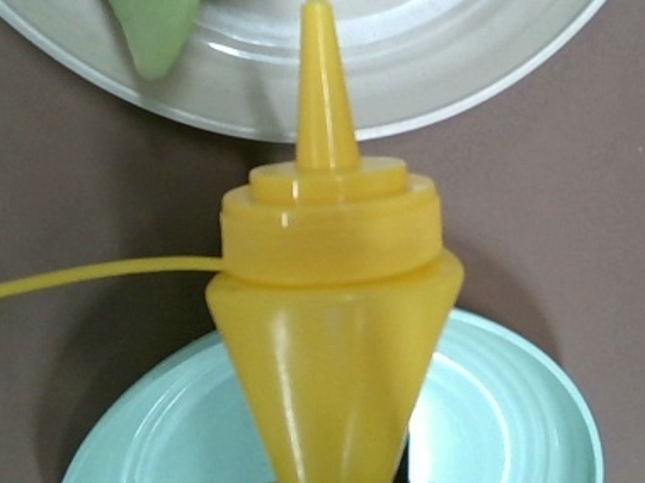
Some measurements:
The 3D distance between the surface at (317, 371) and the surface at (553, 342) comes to 17.5 cm.
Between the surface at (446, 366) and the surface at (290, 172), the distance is 14.8 cm.
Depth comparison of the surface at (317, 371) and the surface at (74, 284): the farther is the surface at (74, 284).
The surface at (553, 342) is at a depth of 25.2 cm.
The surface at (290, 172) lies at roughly 11.4 cm from the camera.
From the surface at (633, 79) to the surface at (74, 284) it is 19.7 cm.
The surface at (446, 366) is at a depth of 24.0 cm.
